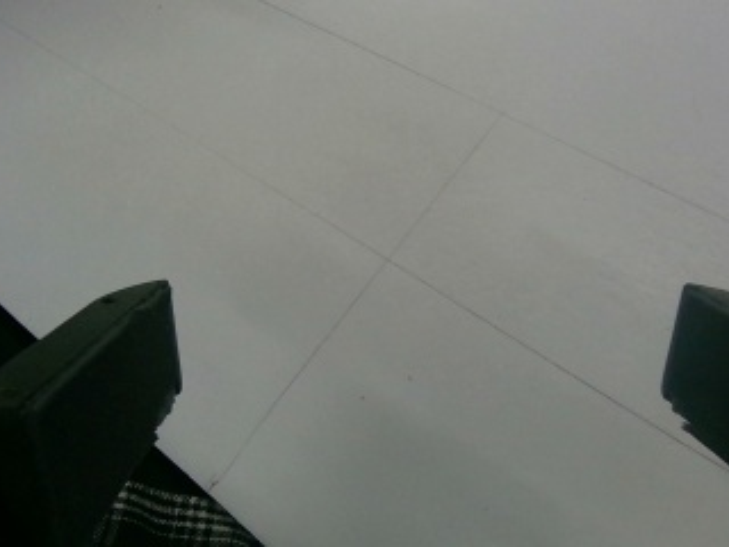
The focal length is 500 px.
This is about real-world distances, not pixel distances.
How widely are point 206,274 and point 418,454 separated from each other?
0.369 ft

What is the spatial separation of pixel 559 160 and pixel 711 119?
7.5cm

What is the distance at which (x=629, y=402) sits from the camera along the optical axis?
6.92 inches

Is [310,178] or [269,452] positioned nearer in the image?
[269,452]

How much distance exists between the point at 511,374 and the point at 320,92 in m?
0.163

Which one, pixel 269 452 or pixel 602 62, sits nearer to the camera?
pixel 269 452

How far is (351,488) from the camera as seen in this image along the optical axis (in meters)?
0.172

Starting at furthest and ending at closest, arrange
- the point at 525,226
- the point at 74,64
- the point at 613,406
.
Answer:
the point at 74,64, the point at 525,226, the point at 613,406

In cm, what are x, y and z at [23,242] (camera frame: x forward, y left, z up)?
(22.4, 15.3, 1.4)

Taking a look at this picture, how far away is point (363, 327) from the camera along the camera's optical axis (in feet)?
0.641

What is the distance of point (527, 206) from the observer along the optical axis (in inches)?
8.34

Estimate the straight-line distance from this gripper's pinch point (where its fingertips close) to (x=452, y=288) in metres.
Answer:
0.091

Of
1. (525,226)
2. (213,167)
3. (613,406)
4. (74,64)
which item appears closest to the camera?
(613,406)

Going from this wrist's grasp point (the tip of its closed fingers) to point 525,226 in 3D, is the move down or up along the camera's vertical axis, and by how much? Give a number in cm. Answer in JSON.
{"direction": "up", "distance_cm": 2.6}

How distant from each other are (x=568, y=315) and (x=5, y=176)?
10.43 inches

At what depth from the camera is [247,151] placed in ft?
0.774

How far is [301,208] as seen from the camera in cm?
22.0

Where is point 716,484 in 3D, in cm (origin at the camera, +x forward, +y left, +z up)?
(16.3, -11.8, -7.1)

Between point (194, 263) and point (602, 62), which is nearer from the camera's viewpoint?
point (194, 263)

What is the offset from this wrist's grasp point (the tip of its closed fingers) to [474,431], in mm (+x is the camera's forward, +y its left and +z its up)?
(64, -29, -50)

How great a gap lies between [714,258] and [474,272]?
0.314 feet

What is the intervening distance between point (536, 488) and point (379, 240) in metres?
0.111

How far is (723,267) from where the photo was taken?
0.193 m

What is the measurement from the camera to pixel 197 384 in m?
0.192

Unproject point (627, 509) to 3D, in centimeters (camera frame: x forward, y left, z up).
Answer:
(16.2, -8.8, -7.8)

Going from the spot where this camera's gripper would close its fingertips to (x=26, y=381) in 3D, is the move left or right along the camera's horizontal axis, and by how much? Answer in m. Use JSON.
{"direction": "left", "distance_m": 0.051}

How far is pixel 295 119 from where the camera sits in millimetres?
242
